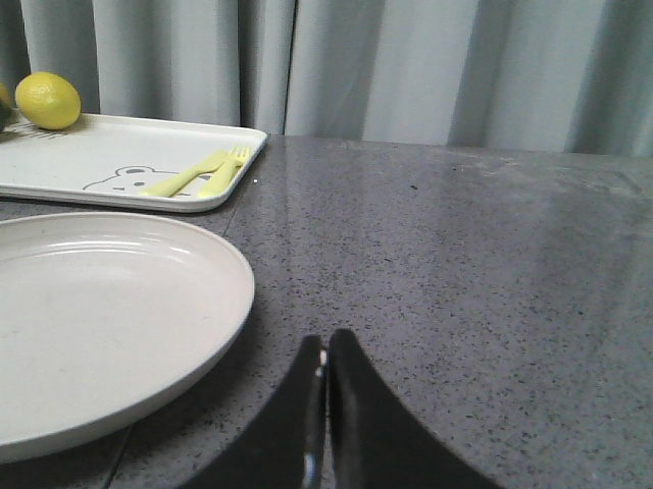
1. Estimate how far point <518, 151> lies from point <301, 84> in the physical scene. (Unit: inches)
approximately 12.2 inches
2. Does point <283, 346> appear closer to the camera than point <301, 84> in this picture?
yes
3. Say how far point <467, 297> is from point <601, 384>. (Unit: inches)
approximately 3.5 inches
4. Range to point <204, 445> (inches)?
approximately 8.0 inches
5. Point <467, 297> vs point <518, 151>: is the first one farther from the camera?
no
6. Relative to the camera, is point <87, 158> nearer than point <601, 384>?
no
